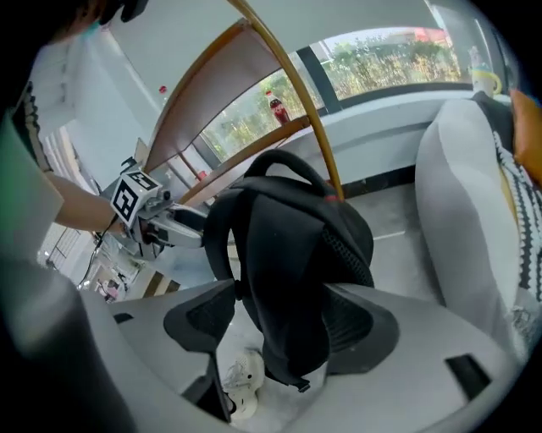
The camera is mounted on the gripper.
[INFO] sensor-to-surface at (210,162) distance: 100.1cm.
[INFO] the surface at (155,191)-to-surface at (253,123) depth gap: 63.7cm.
[INFO] estimated depth of the surface at (168,200): 23.1cm.
[INFO] the surface at (165,219) or the surface at (249,105) in front: The surface at (165,219).
[INFO] camera-to-surface at (374,156) distance: 48.8cm.
[INFO] true distance the surface at (168,200) to the surface at (210,162): 94.1cm.
